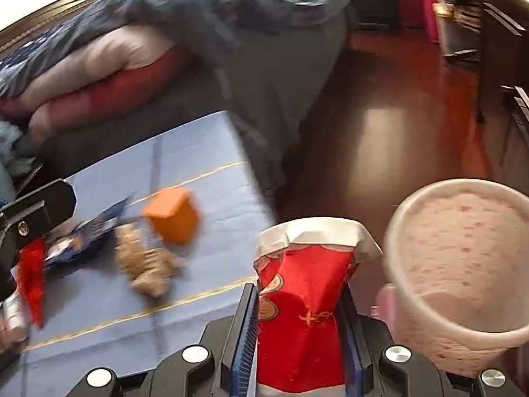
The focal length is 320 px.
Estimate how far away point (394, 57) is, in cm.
180.2
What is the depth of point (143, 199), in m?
0.341
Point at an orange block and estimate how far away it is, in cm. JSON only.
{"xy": [172, 214], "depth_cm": 25.5}
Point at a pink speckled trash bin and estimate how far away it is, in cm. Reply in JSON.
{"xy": [477, 260], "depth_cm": 44.6}
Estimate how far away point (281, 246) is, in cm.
10.1
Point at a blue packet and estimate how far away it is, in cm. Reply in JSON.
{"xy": [94, 231], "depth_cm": 30.2}
